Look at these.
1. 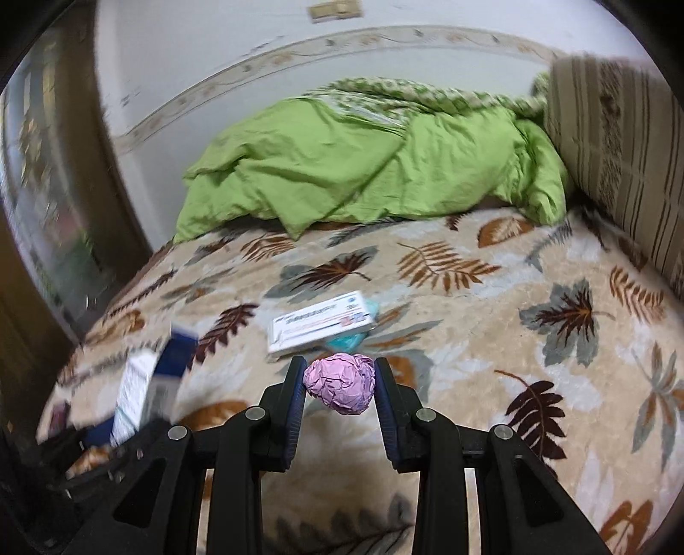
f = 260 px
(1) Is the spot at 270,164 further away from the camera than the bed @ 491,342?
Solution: Yep.
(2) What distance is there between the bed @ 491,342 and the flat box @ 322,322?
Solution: About 17.8cm.
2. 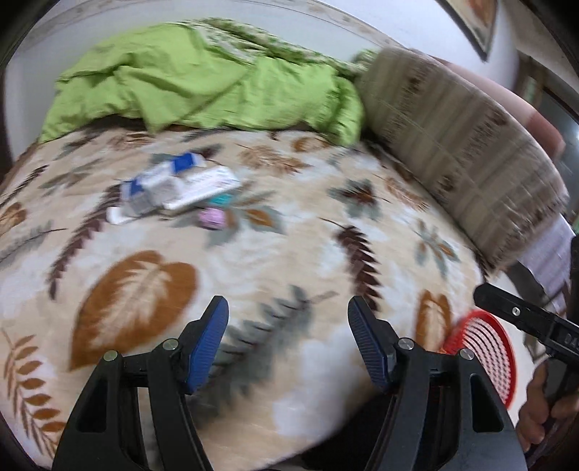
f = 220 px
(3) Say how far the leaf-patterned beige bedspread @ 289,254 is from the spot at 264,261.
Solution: About 3.4cm.
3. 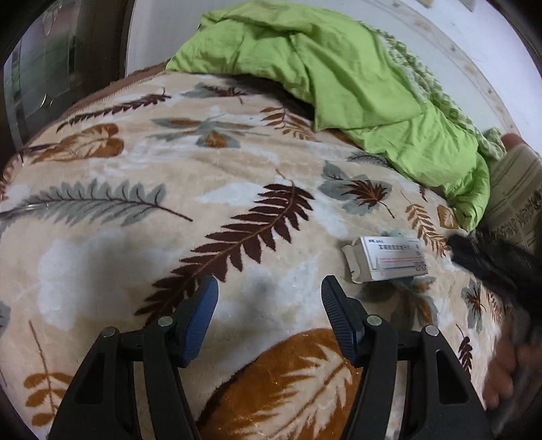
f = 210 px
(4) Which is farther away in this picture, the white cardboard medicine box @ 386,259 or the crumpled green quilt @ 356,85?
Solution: The crumpled green quilt.
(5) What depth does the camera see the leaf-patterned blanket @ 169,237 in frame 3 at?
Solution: About 16.0cm.
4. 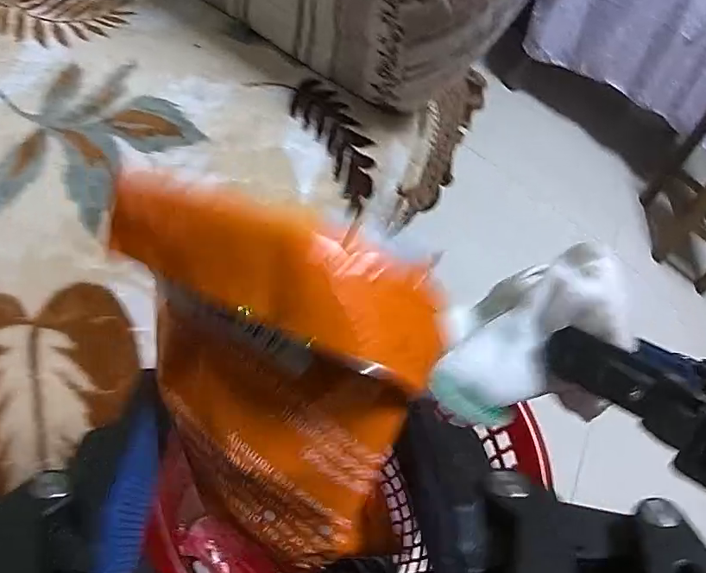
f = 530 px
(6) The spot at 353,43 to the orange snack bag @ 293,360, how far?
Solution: About 34.4cm.
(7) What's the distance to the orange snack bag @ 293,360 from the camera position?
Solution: About 8.4cm.
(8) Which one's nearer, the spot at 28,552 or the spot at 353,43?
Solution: The spot at 28,552.
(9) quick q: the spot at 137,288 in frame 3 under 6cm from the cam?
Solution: Nope.
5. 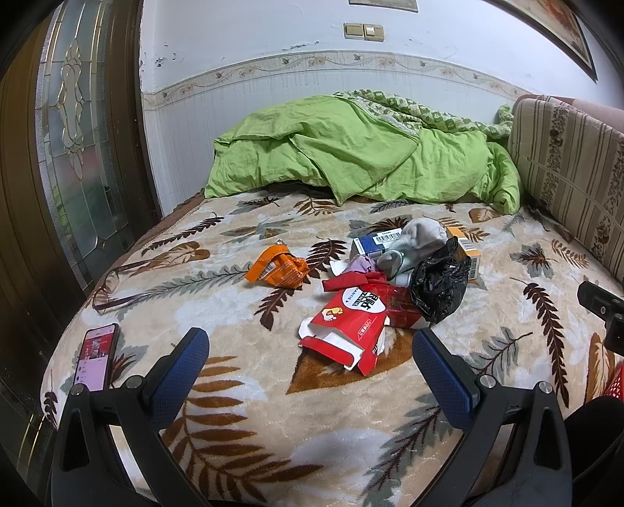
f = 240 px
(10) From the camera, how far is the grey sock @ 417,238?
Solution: About 27.1cm.
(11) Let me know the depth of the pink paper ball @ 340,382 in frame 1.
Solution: About 10.9cm.
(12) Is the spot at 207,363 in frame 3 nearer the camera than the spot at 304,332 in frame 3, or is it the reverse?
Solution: The spot at 207,363 in frame 3.
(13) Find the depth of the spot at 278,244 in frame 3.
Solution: About 19.4cm.
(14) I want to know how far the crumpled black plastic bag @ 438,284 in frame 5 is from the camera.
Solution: About 22.4cm.
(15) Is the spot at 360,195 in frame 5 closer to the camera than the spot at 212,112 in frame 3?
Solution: Nope.
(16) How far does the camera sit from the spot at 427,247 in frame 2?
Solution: About 36.3cm.
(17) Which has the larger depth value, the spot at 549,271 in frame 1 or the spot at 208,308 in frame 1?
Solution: The spot at 208,308 in frame 1.
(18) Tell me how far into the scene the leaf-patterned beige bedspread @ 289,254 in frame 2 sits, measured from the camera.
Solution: About 27.8cm.
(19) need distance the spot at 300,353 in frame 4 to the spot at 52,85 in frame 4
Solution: About 33.5cm.
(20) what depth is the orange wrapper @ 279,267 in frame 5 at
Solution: About 31.5cm.
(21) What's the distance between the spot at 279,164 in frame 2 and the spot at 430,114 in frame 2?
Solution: About 46.8cm.
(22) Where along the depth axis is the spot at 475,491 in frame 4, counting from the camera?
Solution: About 8.0cm.
